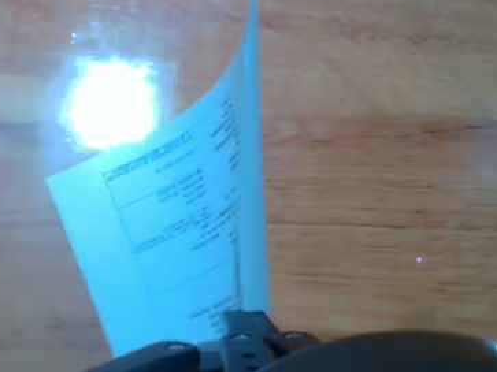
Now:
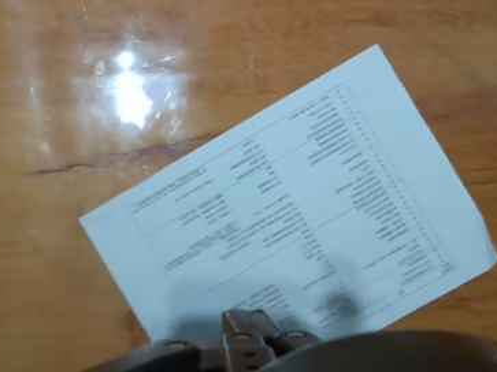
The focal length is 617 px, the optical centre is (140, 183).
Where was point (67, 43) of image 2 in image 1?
out of view
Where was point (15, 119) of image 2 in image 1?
out of view
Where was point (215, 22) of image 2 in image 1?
out of view
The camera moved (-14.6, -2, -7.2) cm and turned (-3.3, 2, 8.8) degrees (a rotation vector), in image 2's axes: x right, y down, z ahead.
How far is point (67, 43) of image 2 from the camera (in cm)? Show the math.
Same point in image 1: out of view, so can't triangulate
Depth ≈ 53.5 cm
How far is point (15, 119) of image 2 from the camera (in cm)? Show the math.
Same point in image 1: out of view, so can't triangulate
Depth ≈ 53.6 cm
